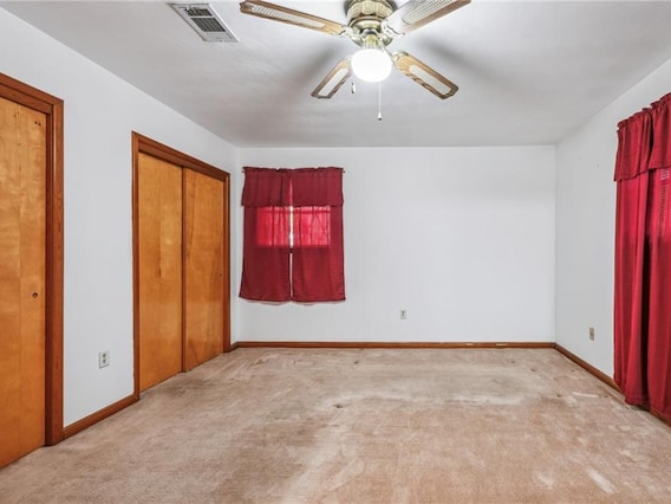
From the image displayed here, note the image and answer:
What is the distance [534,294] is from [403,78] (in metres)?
3.03

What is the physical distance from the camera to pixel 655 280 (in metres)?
2.35

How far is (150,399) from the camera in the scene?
9.50ft

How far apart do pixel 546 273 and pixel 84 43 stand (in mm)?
4688

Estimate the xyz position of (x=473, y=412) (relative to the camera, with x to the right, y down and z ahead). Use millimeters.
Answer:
(974, 1129, 2561)

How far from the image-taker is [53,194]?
2200 mm

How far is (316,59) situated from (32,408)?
264cm

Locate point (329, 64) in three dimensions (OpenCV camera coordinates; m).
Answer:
(-0.04, -1.22, 2.38)

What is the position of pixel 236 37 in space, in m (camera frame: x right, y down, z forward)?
(-0.55, -1.21, 2.08)

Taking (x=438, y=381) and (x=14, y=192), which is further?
(x=438, y=381)

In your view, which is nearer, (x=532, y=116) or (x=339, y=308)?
(x=532, y=116)

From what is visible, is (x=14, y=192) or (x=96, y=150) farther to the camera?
(x=96, y=150)

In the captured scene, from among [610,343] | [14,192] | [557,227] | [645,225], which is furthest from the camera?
[557,227]

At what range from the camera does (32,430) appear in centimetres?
212

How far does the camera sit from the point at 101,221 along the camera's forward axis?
2532mm

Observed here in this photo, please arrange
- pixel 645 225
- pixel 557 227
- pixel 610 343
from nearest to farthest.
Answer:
pixel 645 225 < pixel 610 343 < pixel 557 227

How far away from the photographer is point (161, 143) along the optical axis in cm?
312

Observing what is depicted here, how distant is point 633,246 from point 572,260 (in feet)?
3.99

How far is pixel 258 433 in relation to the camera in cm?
233

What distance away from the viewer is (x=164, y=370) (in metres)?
3.32

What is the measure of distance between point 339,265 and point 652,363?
9.46 ft

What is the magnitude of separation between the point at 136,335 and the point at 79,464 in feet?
3.19

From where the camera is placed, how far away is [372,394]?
293cm
